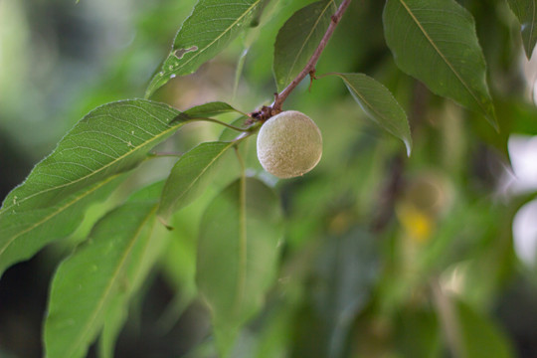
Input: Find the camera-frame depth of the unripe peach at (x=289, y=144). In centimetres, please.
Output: Seen from the camera, the unripe peach at (x=289, y=144) lies at a depth of 31.5 cm.
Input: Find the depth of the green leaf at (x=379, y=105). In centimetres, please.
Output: Seen from the camera, the green leaf at (x=379, y=105) lies at a depth of 33.1 cm.
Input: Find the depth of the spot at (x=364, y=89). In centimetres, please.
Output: Seen from the camera, the spot at (x=364, y=89) lies at a depth of 33.1 cm.
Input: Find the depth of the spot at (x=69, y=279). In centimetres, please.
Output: Seen from the camera, the spot at (x=69, y=279) lies at a depth of 39.9 cm.
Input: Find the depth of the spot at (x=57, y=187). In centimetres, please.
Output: Seen from the camera, the spot at (x=57, y=187) lies at a depth of 32.6 cm.
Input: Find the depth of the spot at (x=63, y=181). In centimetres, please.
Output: Seen from the camera, the spot at (x=63, y=181) lies at a depth of 32.7 cm.
